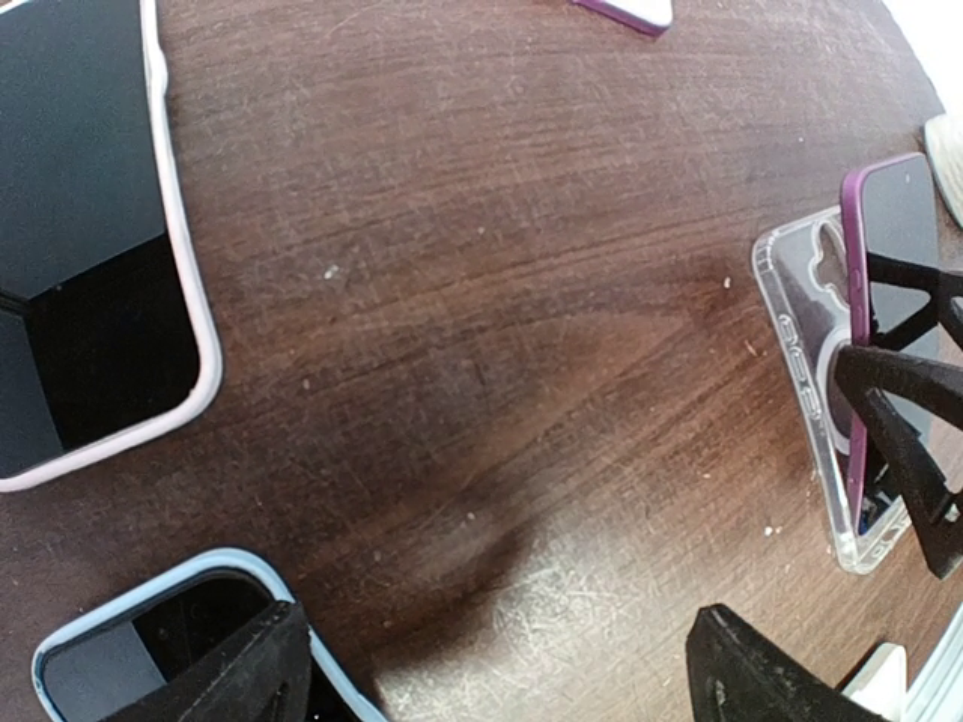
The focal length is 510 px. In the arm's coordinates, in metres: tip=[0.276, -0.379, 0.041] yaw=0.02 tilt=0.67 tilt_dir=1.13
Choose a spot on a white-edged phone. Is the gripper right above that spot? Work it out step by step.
White-edged phone: pixel (91, 226)
Going straight down, the gripper lands at: (460, 599)
Error right in the picture ≈ -0.098 m
Error up in the picture ≈ 0.087 m
Picture right, in the arm's axes = (cos(yaw), sin(yaw)) = (cos(0.02), sin(0.02)) = (1.000, 0.020)
Picture up, in the arm's axes = (-sin(yaw), cos(yaw)) = (-0.020, 1.000)
Move = error right * picture right + error up * picture up = -0.098 * (1.000, 0.020) + 0.087 * (-0.020, 1.000) = (-0.100, 0.085) m
Goal = tip + move = (0.276, -0.379) + (-0.100, 0.085) = (0.176, -0.294) m
Length of the move = sqrt((-0.100)^2 + 0.085^2) = 0.131 m
Lined up (within 0.02 m)? 0.131 >= 0.02, so no
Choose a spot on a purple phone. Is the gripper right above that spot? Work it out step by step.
Purple phone: pixel (888, 226)
Going straight down, the gripper lands at: (460, 599)
Error right in the picture ≈ 0.141 m
Error up in the picture ≈ 0.113 m
Picture right, in the arm's axes = (cos(yaw), sin(yaw)) = (cos(0.02), sin(0.02)) = (1.000, 0.020)
Picture up, in the arm's axes = (-sin(yaw), cos(yaw)) = (-0.020, 1.000)
Move = error right * picture right + error up * picture up = 0.141 * (1.000, 0.020) + 0.113 * (-0.020, 1.000) = (0.139, 0.116) m
Goal = tip + move = (0.276, -0.379) + (0.139, 0.116) = (0.415, -0.263) m
Length of the move = sqrt(0.139^2 + 0.116^2) = 0.181 m
Lined up (within 0.02 m)? 0.181 >= 0.02, so no
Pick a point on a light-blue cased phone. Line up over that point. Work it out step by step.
Light-blue cased phone: pixel (131, 635)
Going straight down, the gripper lands at: (460, 599)
Error right in the picture ≈ -0.083 m
Error up in the picture ≈ -0.009 m
Picture right, in the arm's axes = (cos(yaw), sin(yaw)) = (cos(0.02), sin(0.02)) = (1.000, 0.020)
Picture up, in the arm's axes = (-sin(yaw), cos(yaw)) = (-0.020, 1.000)
Move = error right * picture right + error up * picture up = -0.083 * (1.000, 0.020) + (-0.009) * (-0.020, 1.000) = (-0.083, -0.011) m
Goal = tip + move = (0.276, -0.379) + (-0.083, -0.011) = (0.193, -0.390) m
Length of the move = sqrt((-0.083)^2 + (-0.011)^2) = 0.084 m
Already lined up (within 0.02 m)? 0.084 >= 0.02, so no
